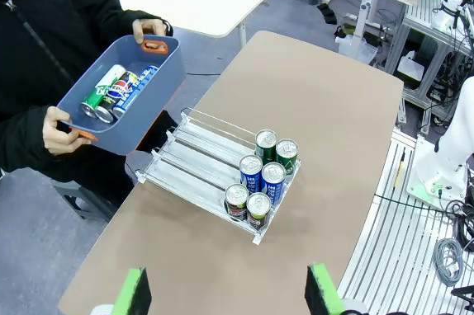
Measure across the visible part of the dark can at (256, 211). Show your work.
Physical size ≈ 4.5 cm
Opposite edges: (248, 211), (269, 211)
Size in the image = 269 - 248 = 21 px
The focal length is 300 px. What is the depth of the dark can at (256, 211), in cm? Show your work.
Distance from the camera = focal length · physical size / size in the image = 300 · 4.5 / 21 = 64.3 cm
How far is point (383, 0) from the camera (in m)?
2.62
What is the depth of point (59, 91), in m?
0.64
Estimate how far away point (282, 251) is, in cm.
69.5
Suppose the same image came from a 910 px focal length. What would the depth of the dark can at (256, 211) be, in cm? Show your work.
Distance from the camera = focal length · physical size / size in the image = 910 · 4.5 / 21 = 195.0 cm
